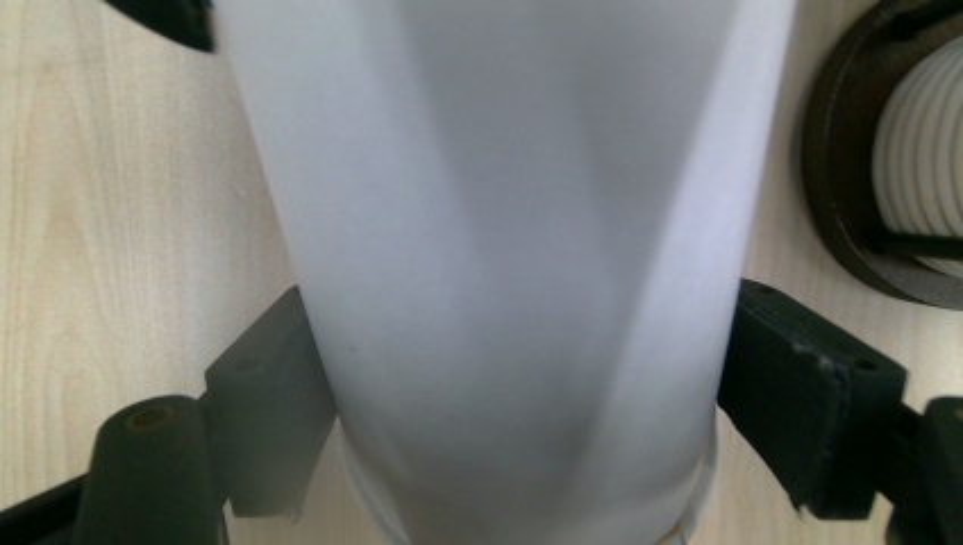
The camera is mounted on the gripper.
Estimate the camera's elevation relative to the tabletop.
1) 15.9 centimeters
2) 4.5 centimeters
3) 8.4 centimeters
1
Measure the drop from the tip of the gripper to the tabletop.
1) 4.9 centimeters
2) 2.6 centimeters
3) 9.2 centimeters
1
